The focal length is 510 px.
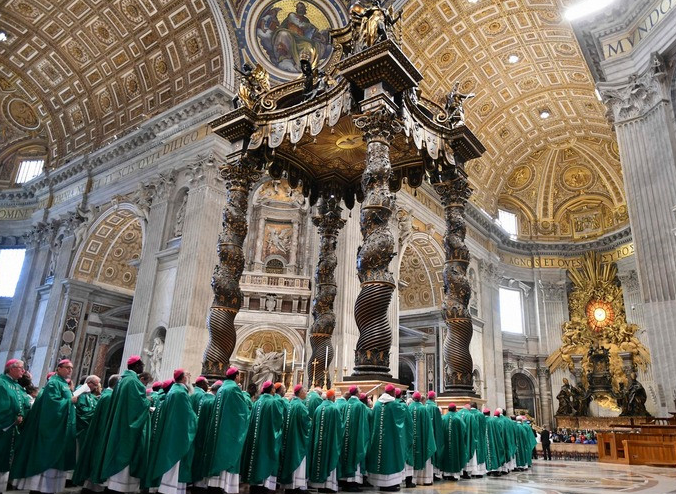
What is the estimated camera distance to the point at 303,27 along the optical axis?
47.3 ft

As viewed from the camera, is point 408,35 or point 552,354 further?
point 552,354

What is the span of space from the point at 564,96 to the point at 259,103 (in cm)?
1527

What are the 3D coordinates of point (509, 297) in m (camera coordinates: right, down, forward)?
(7.63, 2.25, 22.54)

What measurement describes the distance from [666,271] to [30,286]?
18058 millimetres

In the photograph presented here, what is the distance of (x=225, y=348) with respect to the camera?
624cm

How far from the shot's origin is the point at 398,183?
25.9 feet

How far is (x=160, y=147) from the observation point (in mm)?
14670

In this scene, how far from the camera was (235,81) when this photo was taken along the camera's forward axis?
44.9ft

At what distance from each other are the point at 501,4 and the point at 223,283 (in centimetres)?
1304

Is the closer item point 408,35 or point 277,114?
point 277,114

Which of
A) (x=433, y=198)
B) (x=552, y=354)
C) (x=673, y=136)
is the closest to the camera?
(x=673, y=136)

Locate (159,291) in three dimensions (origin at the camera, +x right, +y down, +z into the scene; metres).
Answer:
(-4.51, 1.12, 12.79)

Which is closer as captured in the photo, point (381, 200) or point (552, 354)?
point (381, 200)

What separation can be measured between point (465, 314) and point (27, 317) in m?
15.3

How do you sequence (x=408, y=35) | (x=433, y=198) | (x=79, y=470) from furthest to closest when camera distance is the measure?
(x=433, y=198)
(x=408, y=35)
(x=79, y=470)

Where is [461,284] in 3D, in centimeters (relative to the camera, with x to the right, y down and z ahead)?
(165, 50, 677)

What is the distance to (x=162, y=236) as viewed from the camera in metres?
13.3

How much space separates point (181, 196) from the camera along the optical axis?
1357cm

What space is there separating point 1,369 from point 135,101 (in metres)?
9.47

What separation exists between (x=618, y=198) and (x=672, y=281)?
15127 millimetres

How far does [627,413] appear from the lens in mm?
15287

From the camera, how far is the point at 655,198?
9416 millimetres
